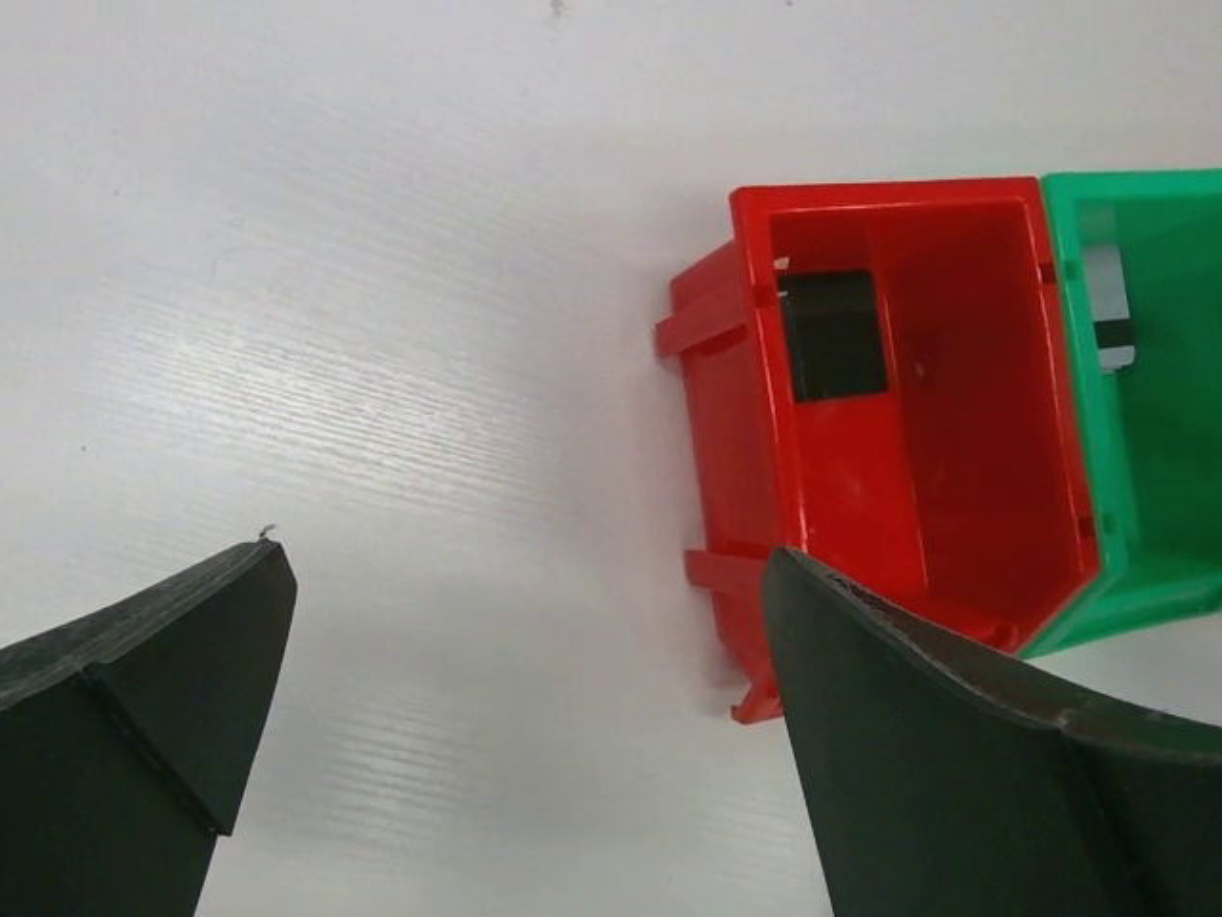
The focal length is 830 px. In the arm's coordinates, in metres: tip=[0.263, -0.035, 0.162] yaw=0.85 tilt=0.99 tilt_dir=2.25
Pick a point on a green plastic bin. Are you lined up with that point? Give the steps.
Green plastic bin: pixel (1203, 409)
Spot straight below the gripper: (431, 546)
Error right in the picture ≈ 0.318 m
Error up in the picture ≈ 0.059 m
Picture right, in the arm's axes = (cos(yaw), sin(yaw)) = (cos(0.85), sin(0.85)) = (0.660, 0.751)
Picture up, in the arm's axes = (-sin(yaw), cos(yaw)) = (-0.751, 0.660)
Move = error right × picture right + error up × picture up = 0.318 × (0.660, 0.751) + 0.059 × (-0.751, 0.660) = (0.166, 0.278) m
New position = tip + move = (0.263, -0.035) + (0.166, 0.278) = (0.429, 0.243) m
Length of the move = √(0.166² + 0.278²) = 0.324 m
Lined up (within 0.02 m)? 0.324 ≥ 0.02, so no
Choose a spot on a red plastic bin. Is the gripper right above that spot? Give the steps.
Red plastic bin: pixel (884, 428)
Spot straight below the gripper: (431, 546)
Error right in the picture ≈ 0.190 m
Error up in the picture ≈ 0.049 m
Picture right, in the arm's axes = (cos(yaw), sin(yaw)) = (cos(0.85), sin(0.85)) = (0.660, 0.751)
Picture up, in the arm's axes = (-sin(yaw), cos(yaw)) = (-0.751, 0.660)
Move = error right × picture right + error up × picture up = 0.190 × (0.660, 0.751) + 0.049 × (-0.751, 0.660) = (0.089, 0.175) m
New position = tip + move = (0.263, -0.035) + (0.089, 0.175) = (0.352, 0.140) m
Length of the move = √(0.089² + 0.175²) = 0.196 m
Lined up (within 0.02 m)? 0.196 ≥ 0.02, so no
